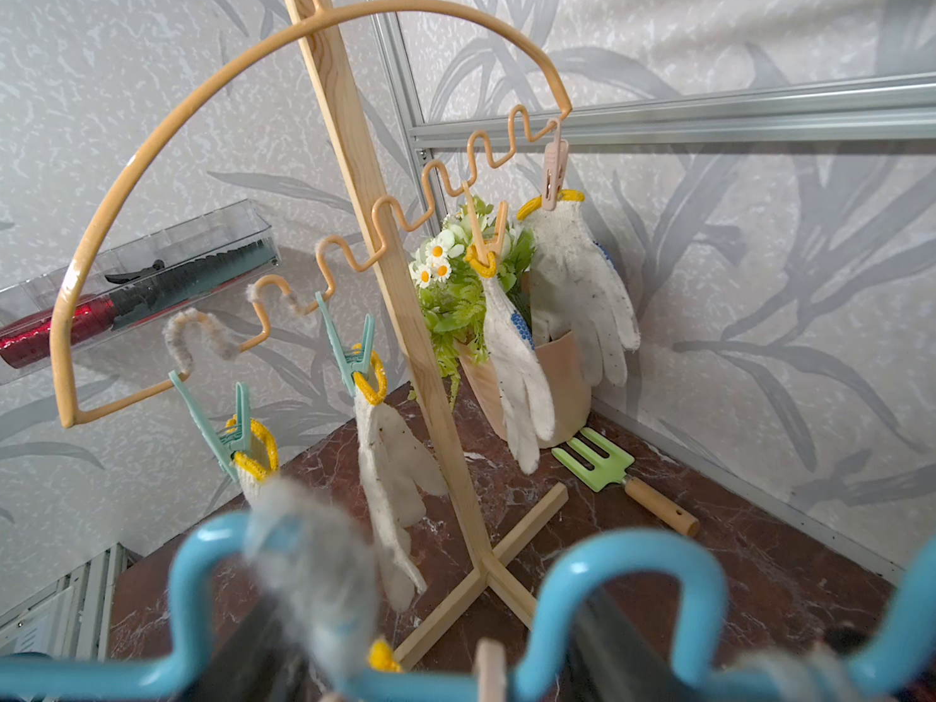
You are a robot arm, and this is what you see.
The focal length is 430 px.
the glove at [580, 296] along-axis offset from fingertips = 35.2 cm
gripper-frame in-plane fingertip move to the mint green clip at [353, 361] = Left: 5.6 cm; down: 6.6 cm
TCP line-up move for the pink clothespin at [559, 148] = Right: 11.3 cm; up: 5.0 cm
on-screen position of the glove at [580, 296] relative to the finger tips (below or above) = Above
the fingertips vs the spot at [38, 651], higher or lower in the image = Higher
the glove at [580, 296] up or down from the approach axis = Down
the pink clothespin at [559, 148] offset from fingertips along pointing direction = 34.5 cm
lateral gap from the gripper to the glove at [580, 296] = Right: 15.5 cm
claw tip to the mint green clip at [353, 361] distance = 21.2 cm
